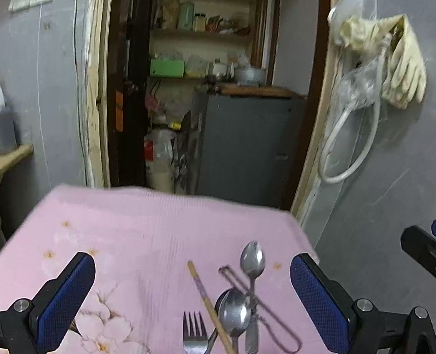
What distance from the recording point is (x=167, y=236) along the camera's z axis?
343 millimetres

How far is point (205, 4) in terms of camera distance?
5.061ft

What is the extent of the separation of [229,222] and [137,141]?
1203mm

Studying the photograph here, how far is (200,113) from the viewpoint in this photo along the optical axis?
1.102 m

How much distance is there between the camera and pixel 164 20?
4.907 ft

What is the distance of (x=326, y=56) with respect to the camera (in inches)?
24.52

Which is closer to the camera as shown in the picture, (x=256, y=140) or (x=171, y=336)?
(x=171, y=336)

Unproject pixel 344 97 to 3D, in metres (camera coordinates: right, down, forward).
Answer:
(0.331, -0.206, 0.525)

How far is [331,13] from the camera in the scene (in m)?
0.515

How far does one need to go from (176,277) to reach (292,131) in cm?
96.4

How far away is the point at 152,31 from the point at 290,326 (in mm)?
1936

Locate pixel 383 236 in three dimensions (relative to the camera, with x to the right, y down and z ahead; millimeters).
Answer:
(476, 158, 534)

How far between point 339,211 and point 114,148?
82.5 centimetres

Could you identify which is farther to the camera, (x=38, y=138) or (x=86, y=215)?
(x=38, y=138)

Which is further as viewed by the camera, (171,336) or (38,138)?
(38,138)

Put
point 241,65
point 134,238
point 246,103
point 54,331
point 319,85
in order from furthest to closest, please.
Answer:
point 241,65, point 246,103, point 319,85, point 134,238, point 54,331

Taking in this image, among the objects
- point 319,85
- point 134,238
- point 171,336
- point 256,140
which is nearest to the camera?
point 171,336

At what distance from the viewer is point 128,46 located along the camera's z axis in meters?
1.190

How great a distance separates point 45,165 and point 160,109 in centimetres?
127.4

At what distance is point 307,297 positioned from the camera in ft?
0.290

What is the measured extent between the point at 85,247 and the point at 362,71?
0.699 metres

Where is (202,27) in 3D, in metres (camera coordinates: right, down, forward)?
(-0.087, -1.170, 1.587)

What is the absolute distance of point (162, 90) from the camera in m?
1.758
